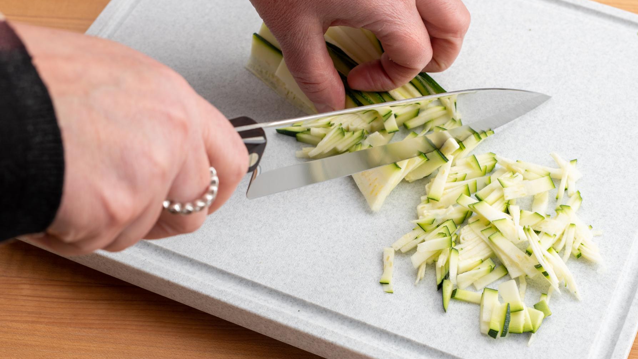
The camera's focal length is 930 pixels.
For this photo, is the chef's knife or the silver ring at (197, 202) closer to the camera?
silver ring
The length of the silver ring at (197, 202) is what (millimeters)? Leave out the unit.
22
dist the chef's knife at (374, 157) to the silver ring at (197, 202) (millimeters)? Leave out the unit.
143
